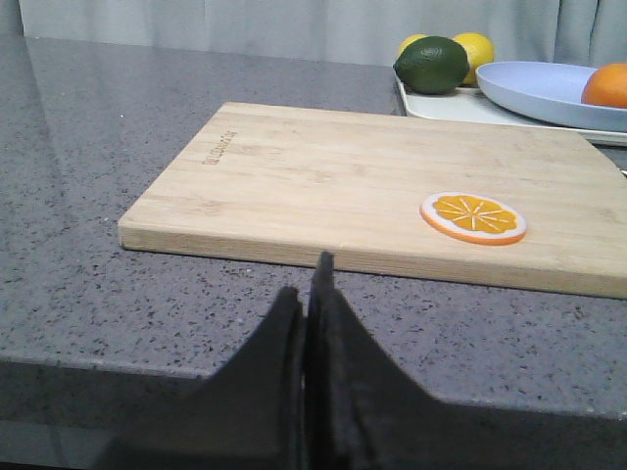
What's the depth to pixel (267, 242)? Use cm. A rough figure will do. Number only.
25
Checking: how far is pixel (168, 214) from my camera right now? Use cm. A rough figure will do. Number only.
26
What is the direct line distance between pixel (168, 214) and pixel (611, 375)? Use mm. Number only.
223
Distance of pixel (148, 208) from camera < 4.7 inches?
no
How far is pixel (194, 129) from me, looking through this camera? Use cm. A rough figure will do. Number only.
44
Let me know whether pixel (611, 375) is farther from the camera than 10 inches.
no
